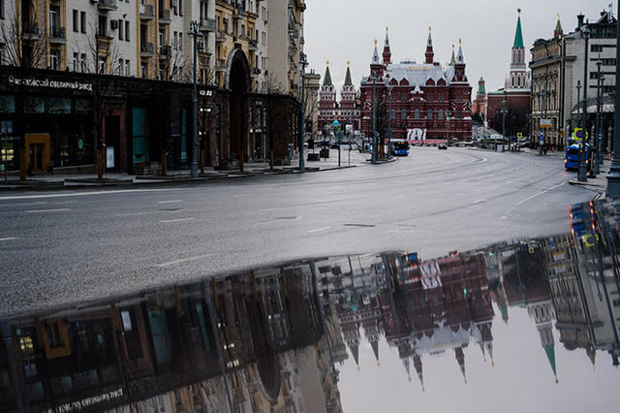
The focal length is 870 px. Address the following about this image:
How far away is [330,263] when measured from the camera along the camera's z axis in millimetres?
14852

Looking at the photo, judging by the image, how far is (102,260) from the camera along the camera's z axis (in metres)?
14.8

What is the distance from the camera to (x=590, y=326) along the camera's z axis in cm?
977

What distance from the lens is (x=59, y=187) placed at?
37.4 metres

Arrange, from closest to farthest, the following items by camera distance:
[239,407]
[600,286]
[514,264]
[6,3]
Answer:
[239,407], [600,286], [514,264], [6,3]

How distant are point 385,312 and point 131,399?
13.9 feet

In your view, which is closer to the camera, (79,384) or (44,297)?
(79,384)

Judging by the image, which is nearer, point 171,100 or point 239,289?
point 239,289

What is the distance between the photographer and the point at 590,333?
30.9 feet

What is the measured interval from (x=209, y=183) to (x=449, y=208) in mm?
19206

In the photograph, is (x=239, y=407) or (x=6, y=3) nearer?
(x=239, y=407)

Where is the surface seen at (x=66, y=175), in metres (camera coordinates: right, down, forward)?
(-13.17, -1.65, 47.09)

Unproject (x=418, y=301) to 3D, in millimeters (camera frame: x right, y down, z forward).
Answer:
(1387, 1213, 11188)

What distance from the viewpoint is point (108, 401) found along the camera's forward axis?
6.78 meters

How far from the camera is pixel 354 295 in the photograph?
1160 centimetres

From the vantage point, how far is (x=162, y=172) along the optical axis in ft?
167

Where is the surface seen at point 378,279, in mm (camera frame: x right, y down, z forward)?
(1023, 1096, 13055)

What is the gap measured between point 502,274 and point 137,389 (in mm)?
7712

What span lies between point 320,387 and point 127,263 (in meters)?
7.96

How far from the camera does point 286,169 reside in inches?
2479

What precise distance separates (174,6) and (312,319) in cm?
5550

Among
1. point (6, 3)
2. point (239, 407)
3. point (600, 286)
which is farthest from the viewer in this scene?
point (6, 3)

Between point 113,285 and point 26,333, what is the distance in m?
3.11
